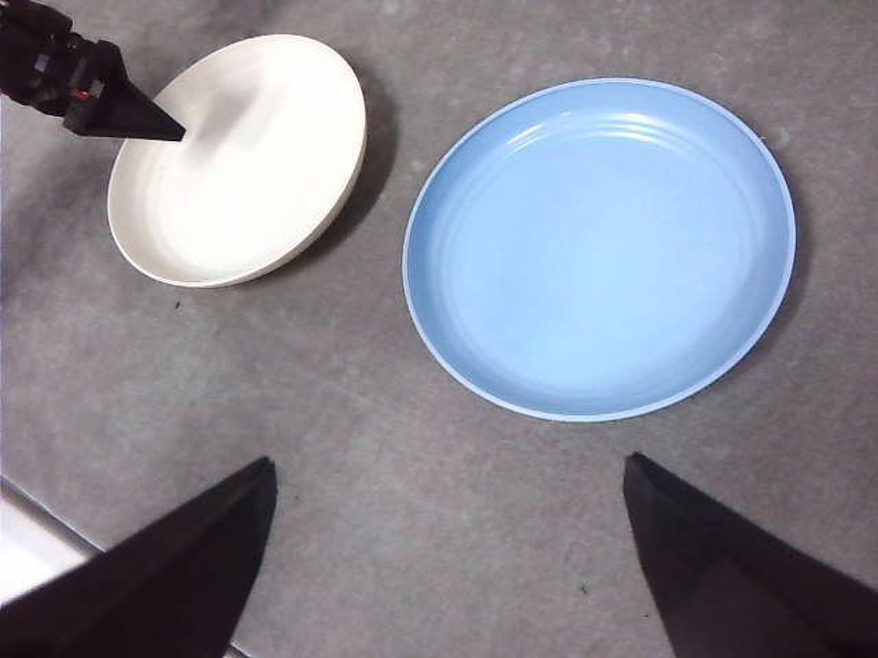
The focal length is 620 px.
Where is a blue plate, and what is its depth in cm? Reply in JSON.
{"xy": [598, 250], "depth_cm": 34.3}
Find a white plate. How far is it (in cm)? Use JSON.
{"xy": [214, 209], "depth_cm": 43.2}
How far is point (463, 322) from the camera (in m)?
0.349
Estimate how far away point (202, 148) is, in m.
0.456
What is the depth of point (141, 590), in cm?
7.8
